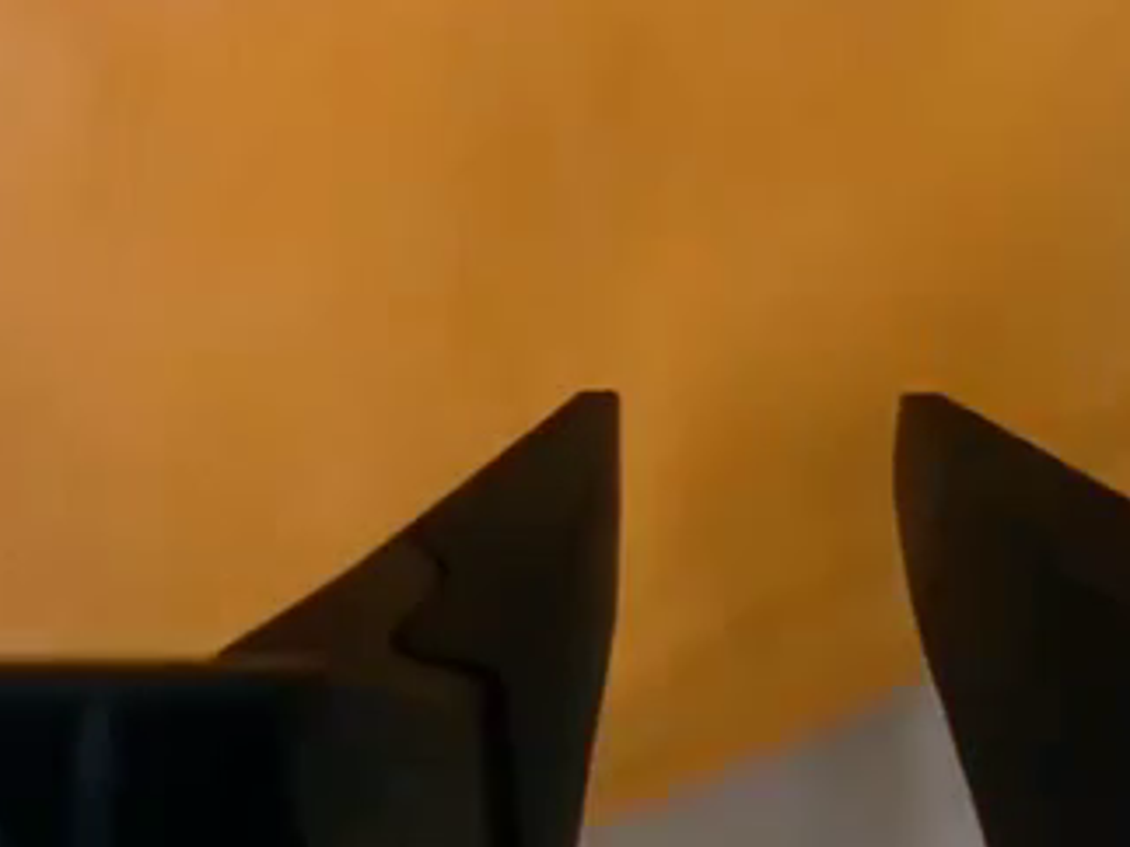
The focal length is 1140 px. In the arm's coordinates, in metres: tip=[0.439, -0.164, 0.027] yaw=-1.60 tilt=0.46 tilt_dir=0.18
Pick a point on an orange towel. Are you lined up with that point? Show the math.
Orange towel: at (603, 82)
Where the gripper would land: (784, 449)
Offset right in the picture ≈ -0.020 m
Offset up in the picture ≈ 0.042 m
Picture right, in the arm's axes = (cos(yaw), sin(yaw)) = (cos(-1.60), sin(-1.60)) = (-0.029, -1.000)
Picture up, in the arm's axes = (-sin(yaw), cos(yaw)) = (1.000, -0.029)
Move = offset right × picture right + offset up × picture up = -0.020 × (-0.029, -1.000) + 0.042 × (1.000, -0.029) = (0.043, 0.019) m
New position = tip + move = (0.439, -0.164) + (0.043, 0.019) = (0.482, -0.145) m
Length of the move = √(0.043² + 0.019²) = 0.047 m
Lined up (within 0.02 m)? 0.047 ≥ 0.02, so no
